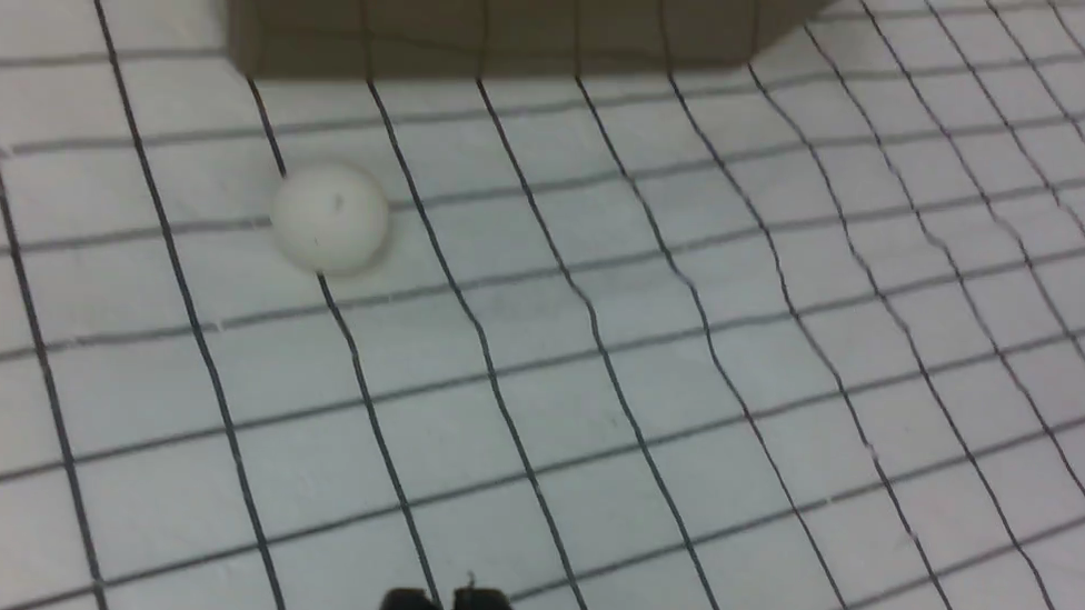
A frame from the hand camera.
Hey, how wide's the ball at (x=329, y=201), in inches? -> 1.6 inches
distance the box at (x=295, y=37) and the ball at (x=329, y=201)
In inches, please. -> 2.9 inches
